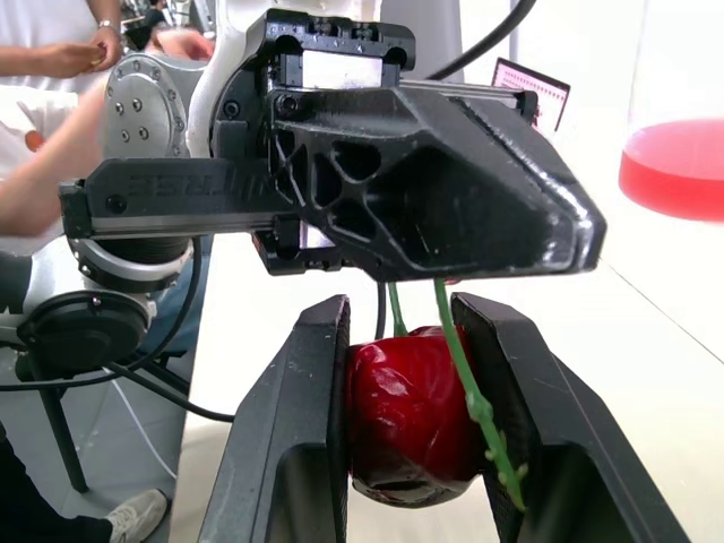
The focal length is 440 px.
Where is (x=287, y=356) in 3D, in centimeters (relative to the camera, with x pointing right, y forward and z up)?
(-1.2, 7.0, -1.3)

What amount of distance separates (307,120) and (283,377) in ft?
0.17

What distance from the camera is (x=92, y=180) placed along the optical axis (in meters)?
0.10

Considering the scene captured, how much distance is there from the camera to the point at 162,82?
175 millimetres

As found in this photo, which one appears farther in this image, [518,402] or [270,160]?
[270,160]

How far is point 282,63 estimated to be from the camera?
0.09m

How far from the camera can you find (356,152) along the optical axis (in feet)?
0.22

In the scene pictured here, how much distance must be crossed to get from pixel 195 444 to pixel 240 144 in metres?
0.28

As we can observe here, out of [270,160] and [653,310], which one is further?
[653,310]

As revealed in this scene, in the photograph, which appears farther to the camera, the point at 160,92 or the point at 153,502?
the point at 153,502

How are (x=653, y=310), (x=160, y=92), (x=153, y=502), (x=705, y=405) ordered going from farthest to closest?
(x=153, y=502)
(x=653, y=310)
(x=705, y=405)
(x=160, y=92)

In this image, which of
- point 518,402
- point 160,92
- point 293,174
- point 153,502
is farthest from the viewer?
point 153,502

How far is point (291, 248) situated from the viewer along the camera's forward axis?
11.3cm

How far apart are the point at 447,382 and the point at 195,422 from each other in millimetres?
322

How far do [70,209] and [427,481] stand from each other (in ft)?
0.33

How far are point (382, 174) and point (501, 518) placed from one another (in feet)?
0.18

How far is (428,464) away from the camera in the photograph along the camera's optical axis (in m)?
0.07

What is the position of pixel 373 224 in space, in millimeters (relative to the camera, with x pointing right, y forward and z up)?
(1, 68, 7)

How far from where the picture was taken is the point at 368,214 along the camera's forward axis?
0.07m

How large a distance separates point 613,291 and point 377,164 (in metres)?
0.38

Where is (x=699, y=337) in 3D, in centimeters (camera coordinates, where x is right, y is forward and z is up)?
(24.8, 32.4, -4.8)

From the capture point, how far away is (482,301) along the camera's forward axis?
0.276ft

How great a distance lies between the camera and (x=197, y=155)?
12.0cm
